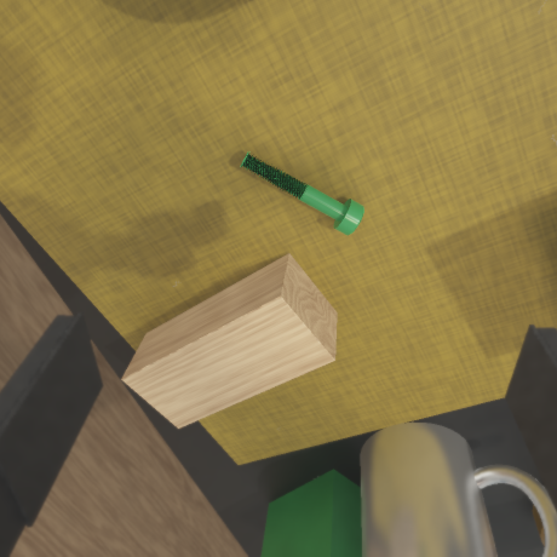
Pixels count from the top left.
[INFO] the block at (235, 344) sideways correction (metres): left 0.03
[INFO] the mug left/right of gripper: right
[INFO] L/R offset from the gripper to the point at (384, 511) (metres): right 0.04
